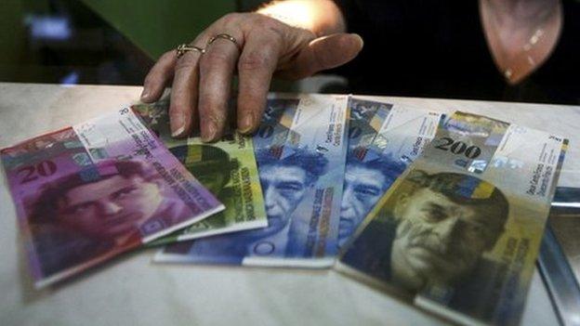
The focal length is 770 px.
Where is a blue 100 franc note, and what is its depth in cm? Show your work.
Position in the image: (287, 189)
Edges: (246, 264), (339, 97)
Span in pixels = sqrt((339 - 246)^2 + (264 - 97)^2) = 191 px
Actual span: about 8.8 cm
Distance = focal length * actual span / span in pixels = 770 * 8.8 / 191 = 35.5 cm
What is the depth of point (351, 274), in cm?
31.3
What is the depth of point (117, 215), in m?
0.33
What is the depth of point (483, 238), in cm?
32.6
